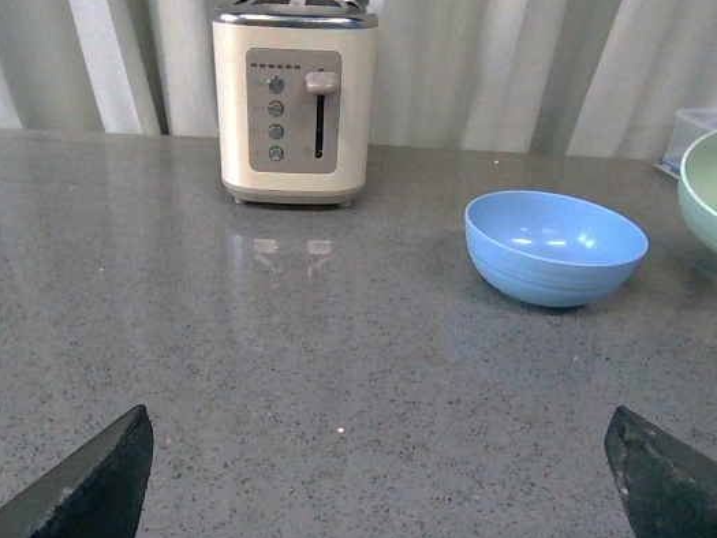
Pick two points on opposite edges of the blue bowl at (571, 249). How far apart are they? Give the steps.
True span: about 11.7 cm
Edges: (466, 230), (633, 269)
Span in pixels = sqrt((633 - 466)^2 + (269 - 230)^2) = 171 px
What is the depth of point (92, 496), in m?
0.077
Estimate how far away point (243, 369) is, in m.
0.344
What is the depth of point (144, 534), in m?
0.242
